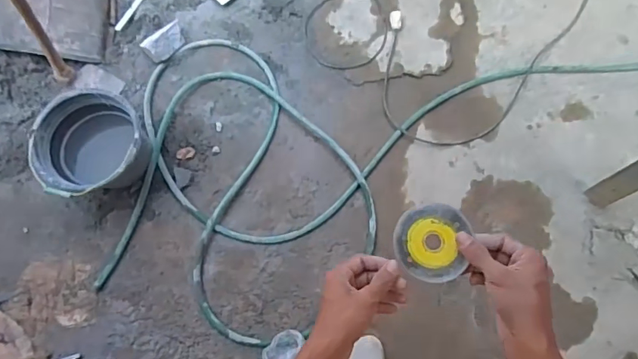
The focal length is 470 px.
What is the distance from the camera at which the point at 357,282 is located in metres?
0.578

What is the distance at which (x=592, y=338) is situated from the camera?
135.8 centimetres

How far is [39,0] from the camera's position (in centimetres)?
149.2

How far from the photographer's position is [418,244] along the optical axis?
560 mm

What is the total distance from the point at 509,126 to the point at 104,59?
1.387 metres

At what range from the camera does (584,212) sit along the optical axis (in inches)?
57.66

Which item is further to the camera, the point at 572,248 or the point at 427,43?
the point at 427,43

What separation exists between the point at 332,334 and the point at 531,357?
201 millimetres

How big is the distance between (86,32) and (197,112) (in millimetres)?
435

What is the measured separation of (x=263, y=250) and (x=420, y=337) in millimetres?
565

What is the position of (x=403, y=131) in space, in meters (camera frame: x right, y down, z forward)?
(0.288, -0.164, 1.574)

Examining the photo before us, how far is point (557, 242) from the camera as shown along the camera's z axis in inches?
57.29

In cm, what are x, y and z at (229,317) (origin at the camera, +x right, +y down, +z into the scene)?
(-26.2, 40.6, 143.6)

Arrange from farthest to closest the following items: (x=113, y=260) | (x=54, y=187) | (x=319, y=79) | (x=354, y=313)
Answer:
(x=319, y=79) > (x=113, y=260) > (x=54, y=187) > (x=354, y=313)

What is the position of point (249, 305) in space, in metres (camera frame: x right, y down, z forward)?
(-0.203, 0.374, 1.445)

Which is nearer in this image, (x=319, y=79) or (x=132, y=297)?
(x=132, y=297)

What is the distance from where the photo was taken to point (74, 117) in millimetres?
1441

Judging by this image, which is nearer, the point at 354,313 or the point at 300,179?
the point at 354,313

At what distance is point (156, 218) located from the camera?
151.9cm

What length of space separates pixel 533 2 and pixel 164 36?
1310 mm

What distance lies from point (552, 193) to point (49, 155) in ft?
5.036

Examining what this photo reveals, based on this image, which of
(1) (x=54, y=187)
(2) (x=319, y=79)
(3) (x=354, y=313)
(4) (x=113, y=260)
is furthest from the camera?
(2) (x=319, y=79)

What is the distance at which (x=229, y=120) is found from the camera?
1610mm
